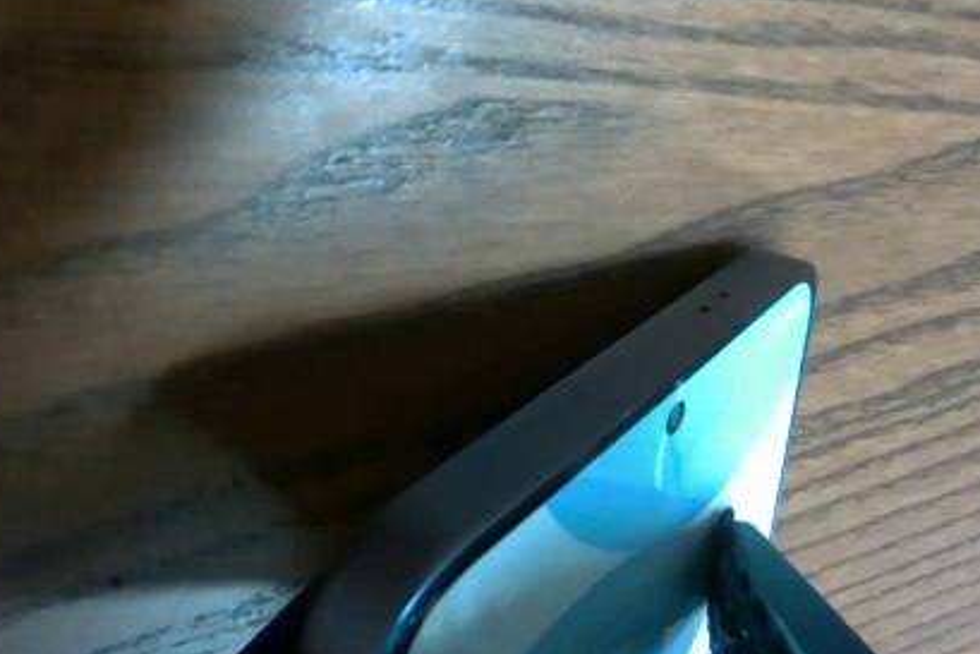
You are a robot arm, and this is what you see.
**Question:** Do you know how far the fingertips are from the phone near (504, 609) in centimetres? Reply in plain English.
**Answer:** Distance from the claw tips to the phone is estimated at 2.5 centimetres.

